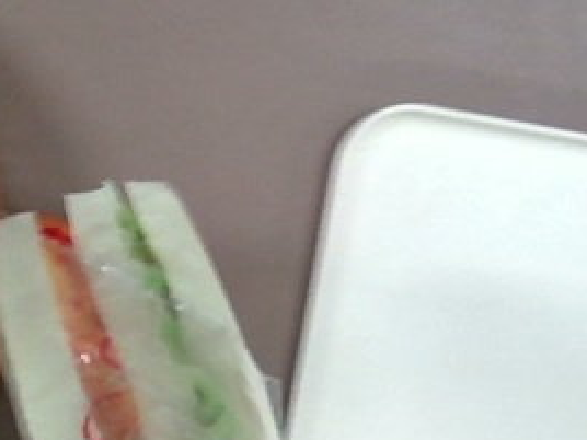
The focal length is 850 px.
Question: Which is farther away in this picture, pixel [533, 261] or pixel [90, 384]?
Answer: Pixel [533, 261].

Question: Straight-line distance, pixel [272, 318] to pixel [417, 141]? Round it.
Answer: 4 inches.

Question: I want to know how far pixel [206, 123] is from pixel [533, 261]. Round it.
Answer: 7 inches.

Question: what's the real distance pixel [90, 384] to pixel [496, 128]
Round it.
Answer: 11 inches.

